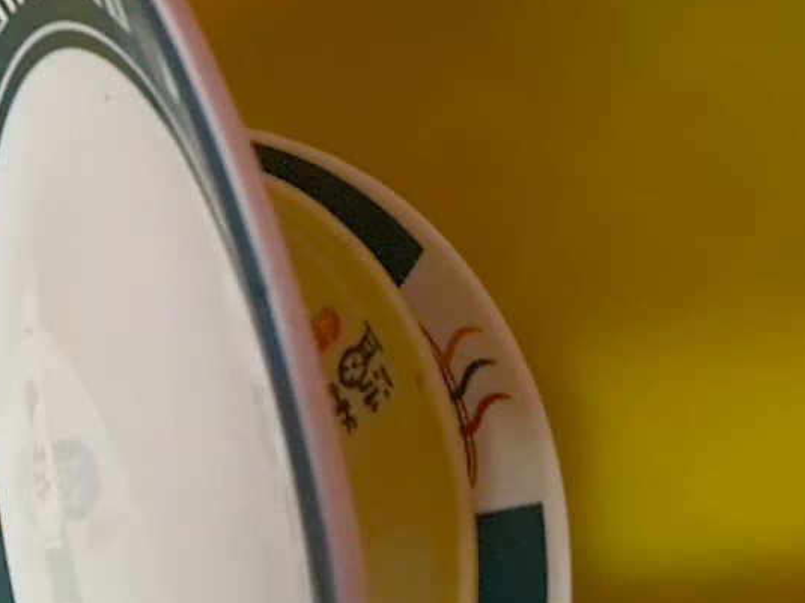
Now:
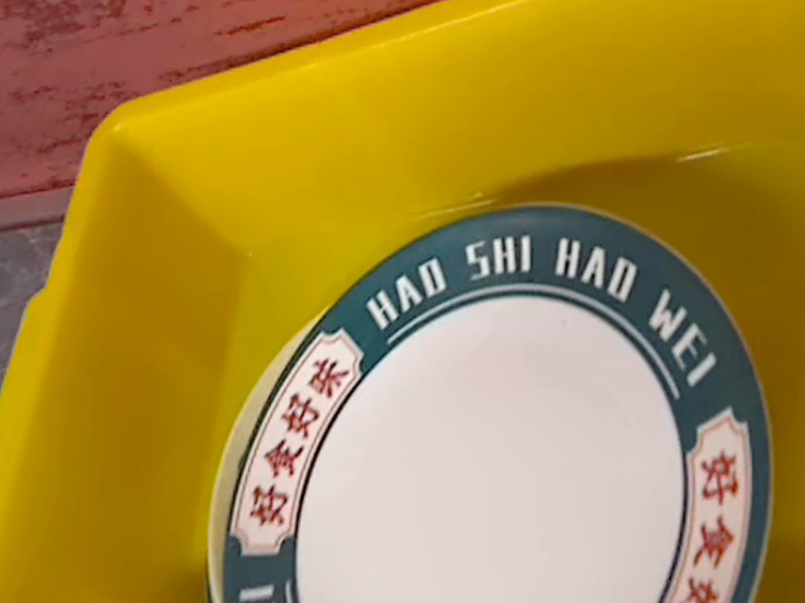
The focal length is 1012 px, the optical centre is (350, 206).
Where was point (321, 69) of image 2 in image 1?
out of view
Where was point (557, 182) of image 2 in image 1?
[268, 12]
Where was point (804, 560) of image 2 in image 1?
[685, 586]
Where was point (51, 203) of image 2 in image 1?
out of view
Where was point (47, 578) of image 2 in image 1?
out of view
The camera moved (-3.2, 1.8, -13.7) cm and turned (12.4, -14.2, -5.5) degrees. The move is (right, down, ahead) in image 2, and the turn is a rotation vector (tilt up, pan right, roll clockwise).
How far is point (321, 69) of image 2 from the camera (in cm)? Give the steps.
Same point in image 1: out of view, so can't triangulate
Estimated depth ≈ 35.8 cm
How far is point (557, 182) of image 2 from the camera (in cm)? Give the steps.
Same point in image 1: (268, 12)
Lens distortion: small, but non-square pixels can throw off triangulation
Estimated depth ≈ 38.0 cm
